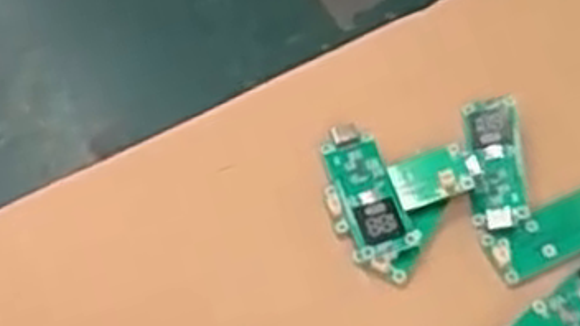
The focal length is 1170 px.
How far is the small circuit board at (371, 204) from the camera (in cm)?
39.1
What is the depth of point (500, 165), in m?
0.39
